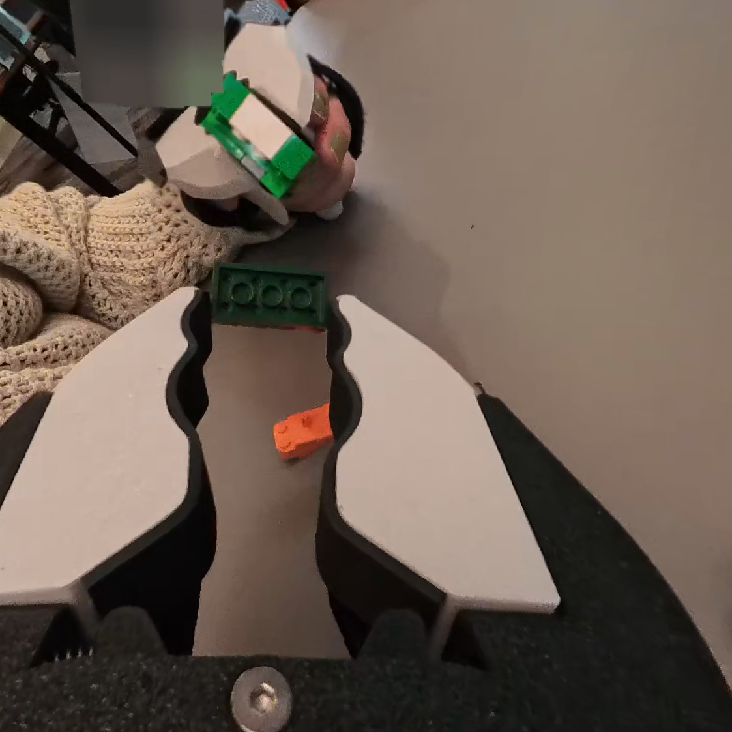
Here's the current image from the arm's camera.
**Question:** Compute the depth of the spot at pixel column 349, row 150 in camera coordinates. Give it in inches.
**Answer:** ~9 inches

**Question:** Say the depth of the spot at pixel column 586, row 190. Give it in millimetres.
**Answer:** ~226 millimetres

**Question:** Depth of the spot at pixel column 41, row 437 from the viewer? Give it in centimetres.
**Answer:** ~8 centimetres

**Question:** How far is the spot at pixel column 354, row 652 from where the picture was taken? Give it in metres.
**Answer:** ~0.18 metres

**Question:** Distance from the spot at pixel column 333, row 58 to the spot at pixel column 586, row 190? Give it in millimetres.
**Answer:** ~278 millimetres

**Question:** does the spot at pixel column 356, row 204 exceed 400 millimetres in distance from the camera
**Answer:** No

